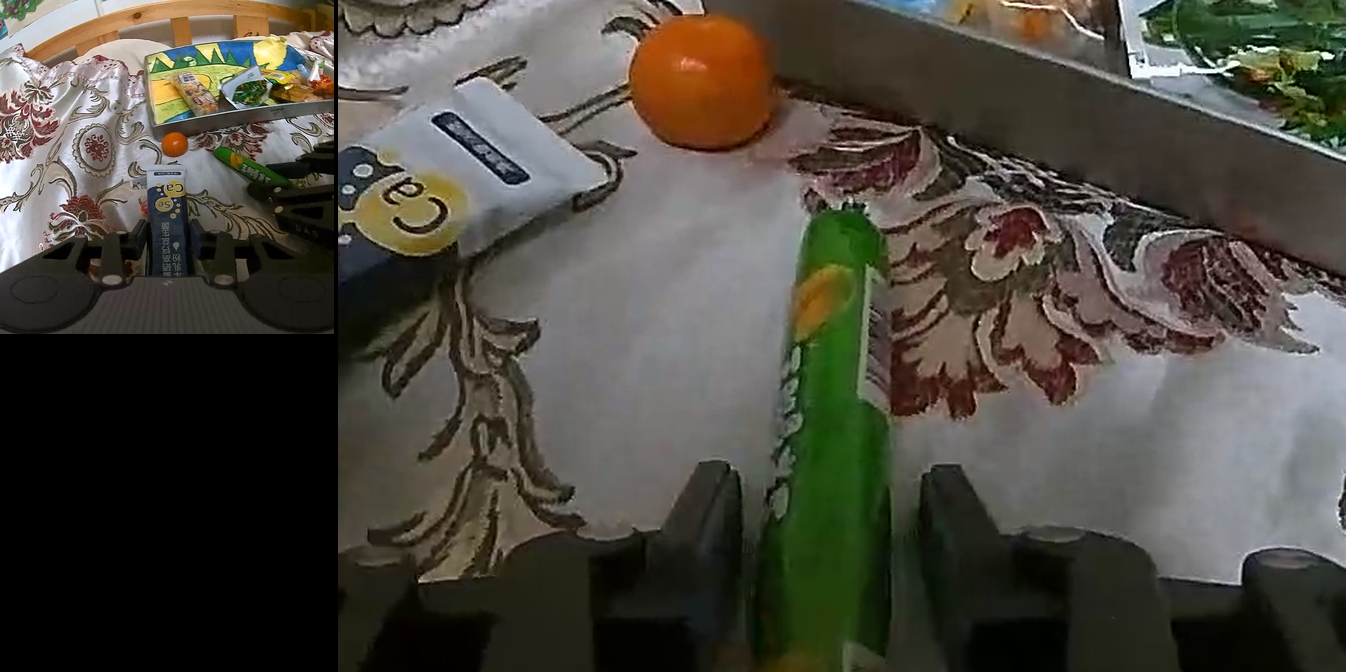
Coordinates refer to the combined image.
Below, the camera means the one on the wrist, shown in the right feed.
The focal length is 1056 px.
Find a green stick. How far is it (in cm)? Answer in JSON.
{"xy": [832, 379], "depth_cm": 15.1}
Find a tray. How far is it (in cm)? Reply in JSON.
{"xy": [1100, 143], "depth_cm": 21.3}
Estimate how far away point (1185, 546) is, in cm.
15.3
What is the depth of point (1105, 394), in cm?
17.8
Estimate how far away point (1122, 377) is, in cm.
18.1
